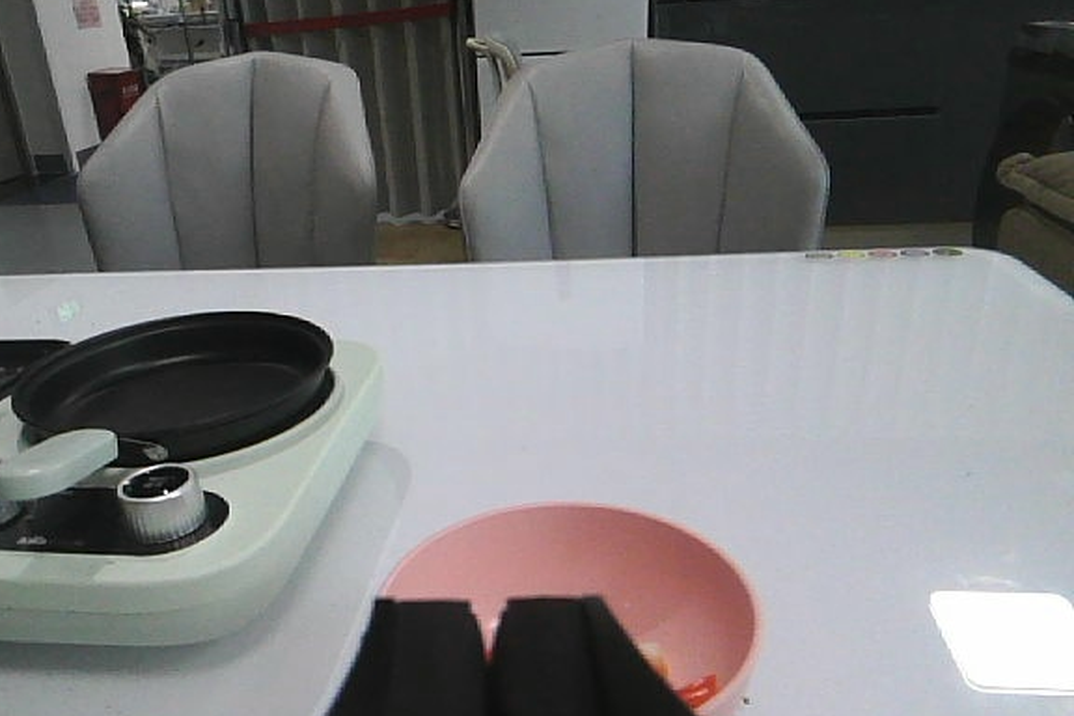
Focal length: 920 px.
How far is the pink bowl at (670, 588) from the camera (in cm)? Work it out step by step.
Physical size ≈ 12.7 cm
Opposite edges: (442, 531), (755, 648)
Apparent size = √((755 − 442)² + (648 − 531)²) = 334 px
Distance from the camera = focal length × physical size / apparent size = 920 × 12.7 / 334 = 35.0 cm
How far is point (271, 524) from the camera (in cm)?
38.5
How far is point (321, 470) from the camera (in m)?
0.43
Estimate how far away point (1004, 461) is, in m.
0.52
